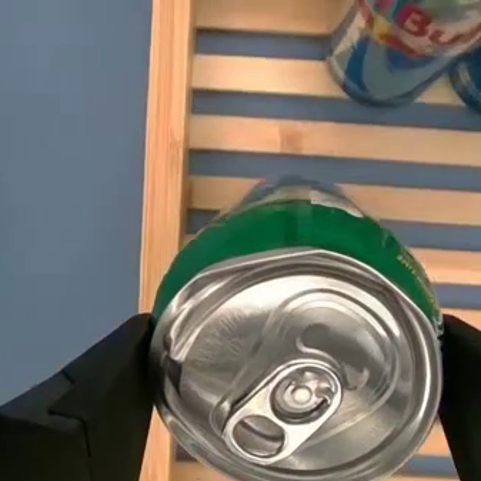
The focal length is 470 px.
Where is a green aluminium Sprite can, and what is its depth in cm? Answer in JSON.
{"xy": [297, 363], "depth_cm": 8.9}
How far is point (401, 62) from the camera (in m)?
0.159
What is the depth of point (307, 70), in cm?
20.9
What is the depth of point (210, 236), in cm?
9.7
